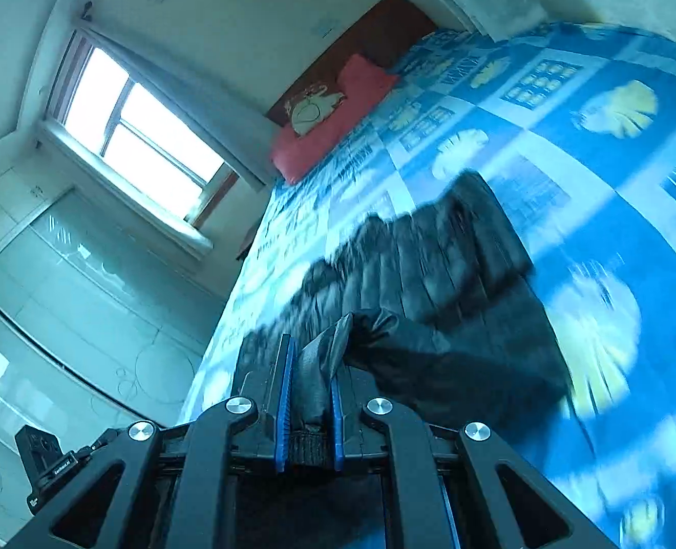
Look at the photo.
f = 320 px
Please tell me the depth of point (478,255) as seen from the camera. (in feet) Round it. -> 1
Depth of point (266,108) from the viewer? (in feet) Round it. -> 6
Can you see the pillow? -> yes
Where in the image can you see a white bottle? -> not in this picture
